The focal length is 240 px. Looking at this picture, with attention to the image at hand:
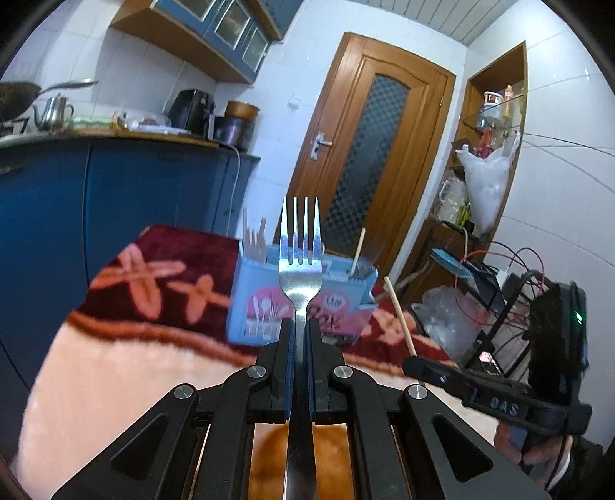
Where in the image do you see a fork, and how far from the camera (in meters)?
[300, 265], 0.153 meters

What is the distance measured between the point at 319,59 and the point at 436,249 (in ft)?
4.91

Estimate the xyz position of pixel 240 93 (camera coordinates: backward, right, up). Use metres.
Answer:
(-1.350, -0.444, 1.222)

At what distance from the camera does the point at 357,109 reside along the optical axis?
1241 millimetres

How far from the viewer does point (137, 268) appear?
0.30 metres

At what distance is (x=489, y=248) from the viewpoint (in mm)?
680

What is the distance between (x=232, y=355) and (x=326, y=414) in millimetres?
198

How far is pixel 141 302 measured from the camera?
251 millimetres

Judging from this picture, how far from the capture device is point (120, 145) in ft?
1.49

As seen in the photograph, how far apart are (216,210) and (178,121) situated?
0.55 m

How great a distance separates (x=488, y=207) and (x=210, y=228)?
1.34 m

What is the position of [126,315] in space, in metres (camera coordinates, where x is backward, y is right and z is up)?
(-0.221, -0.210, -0.062)

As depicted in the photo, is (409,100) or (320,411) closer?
(320,411)

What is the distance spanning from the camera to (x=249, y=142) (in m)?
1.41

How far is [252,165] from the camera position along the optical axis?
150.6cm

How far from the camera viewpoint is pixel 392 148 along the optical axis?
4.363 feet

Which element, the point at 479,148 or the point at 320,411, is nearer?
the point at 320,411

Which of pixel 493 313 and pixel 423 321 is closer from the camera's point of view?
pixel 493 313
